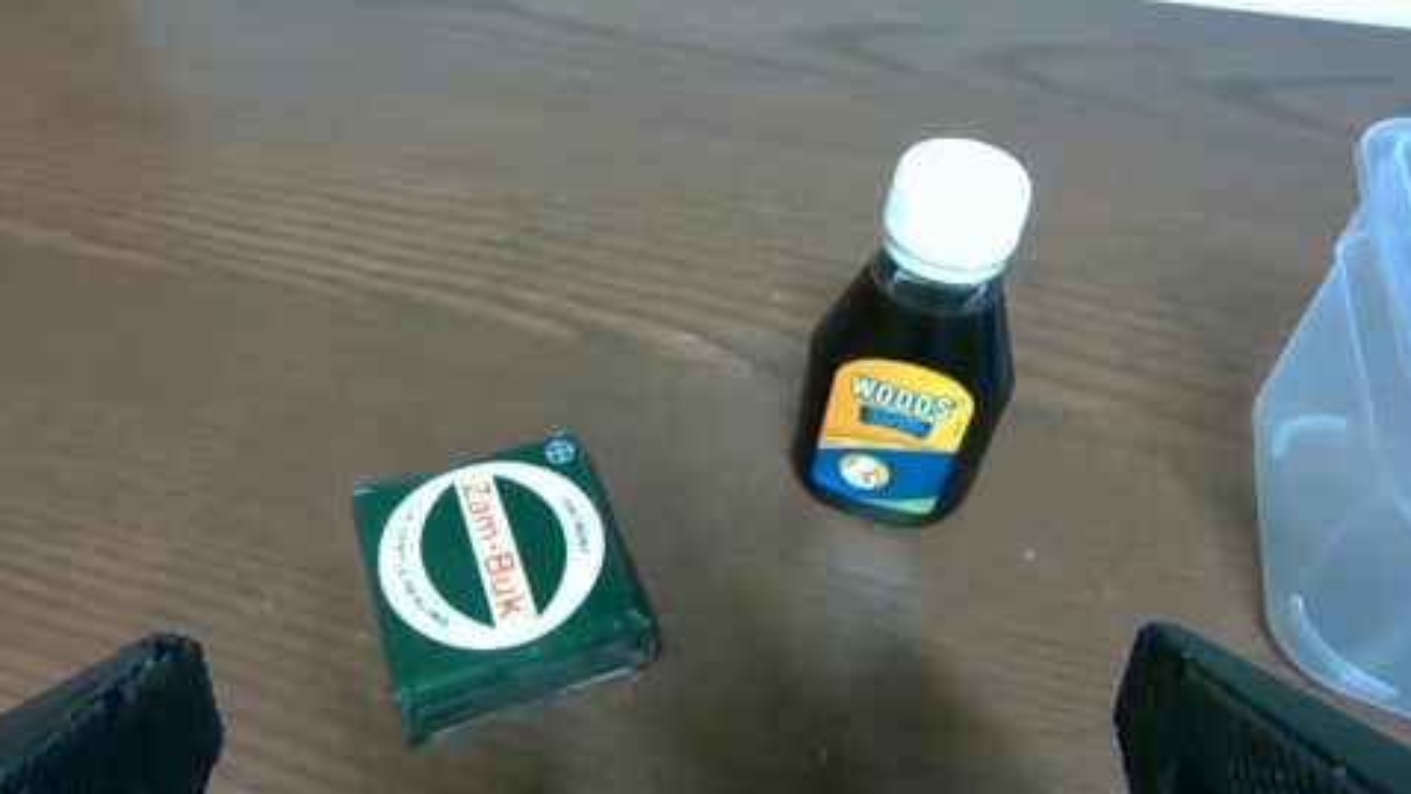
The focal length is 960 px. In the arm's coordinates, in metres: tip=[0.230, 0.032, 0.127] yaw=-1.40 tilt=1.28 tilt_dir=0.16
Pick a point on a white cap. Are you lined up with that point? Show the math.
White cap: at (963, 181)
Going straight down, the gripper lands: below the picture
Gap right in the picture ≈ 0.073 m
Gap up in the picture ≈ 0.137 m
Picture right, in the arm's axes = (cos(yaw), sin(yaw)) = (cos(-1.40), sin(-1.40)) = (0.170, -0.985)
Picture up, in the arm's axes = (-sin(yaw), cos(yaw)) = (0.985, 0.170)
Move = gap right * picture right + gap up * picture up = 0.073 * (0.170, -0.985) + 0.137 * (0.985, 0.170) = (0.147, -0.049) m
Target = tip + move = (0.230, 0.032) + (0.147, -0.049) = (0.377, -0.017) m
Length of the move = sqrt(0.147^2 + (-0.049)^2) = 0.155 m
Lined up (within 0.02 m)? 0.155 >= 0.02, so no
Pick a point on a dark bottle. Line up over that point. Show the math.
Dark bottle: at (910, 343)
Going straight down, the gripper lands: below the picture
Gap right in the picture ≈ 0.068 m
Gap up in the picture ≈ 0.126 m
Picture right, in the arm's axes = (cos(yaw), sin(yaw)) = (cos(-1.40), sin(-1.40)) = (0.170, -0.985)
Picture up, in the arm's axes = (-sin(yaw), cos(yaw)) = (0.985, 0.170)
Move = gap right * picture right + gap up * picture up = 0.068 * (0.170, -0.985) + 0.126 * (0.985, 0.170) = (0.136, -0.046) m
Target = tip + move = (0.230, 0.032) + (0.136, -0.046) = (0.366, -0.014) m
Length of the move = sqrt(0.136^2 + (-0.046)^2) = 0.144 m
Lined up to begin with (within 0.02 m)? 0.144 >= 0.02, so no
